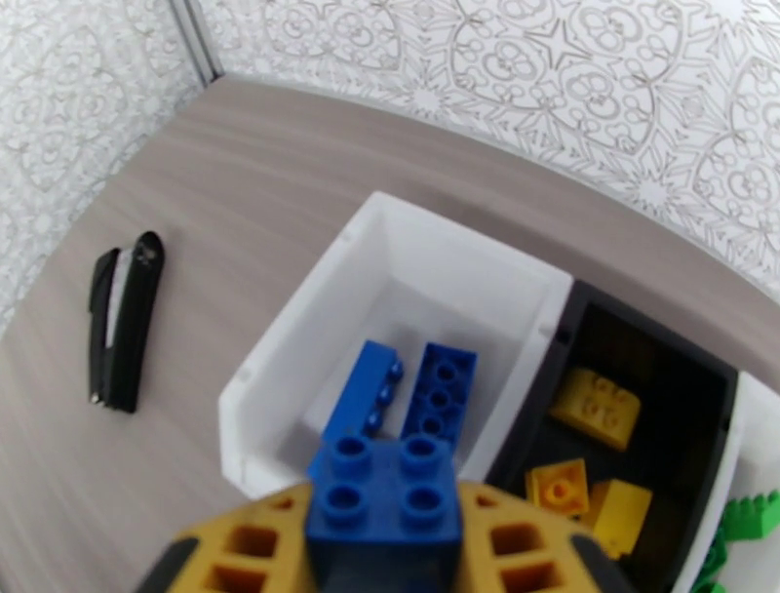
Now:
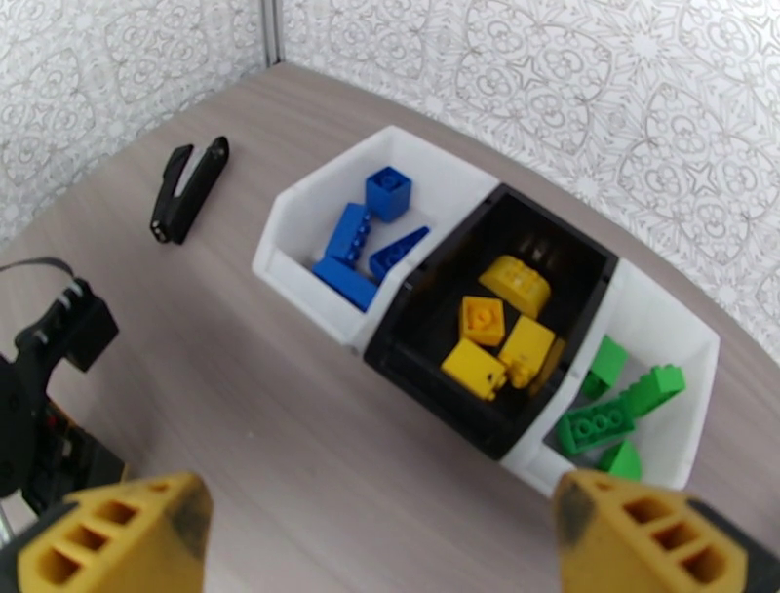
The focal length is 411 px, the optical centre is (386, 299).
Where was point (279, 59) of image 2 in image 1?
[216, 74]
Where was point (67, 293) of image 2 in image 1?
moved
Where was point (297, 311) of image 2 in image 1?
hidden
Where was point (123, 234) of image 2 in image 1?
[71, 394]
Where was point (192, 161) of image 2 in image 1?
[119, 278]
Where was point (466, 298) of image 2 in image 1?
[536, 469]
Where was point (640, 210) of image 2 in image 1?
[719, 219]
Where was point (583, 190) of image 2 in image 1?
[647, 197]
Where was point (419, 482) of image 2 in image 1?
out of view
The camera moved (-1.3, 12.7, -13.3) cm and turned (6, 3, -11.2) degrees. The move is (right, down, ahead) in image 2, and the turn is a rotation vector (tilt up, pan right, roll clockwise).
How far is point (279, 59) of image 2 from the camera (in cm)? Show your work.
In image 1: (216, 74)
Lens distortion: too large to triangulate
Estimated depth: about 66.1 cm
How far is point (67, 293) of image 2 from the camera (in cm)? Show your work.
In image 1: it moved, so can't triangulate
Estimated depth: about 19.5 cm
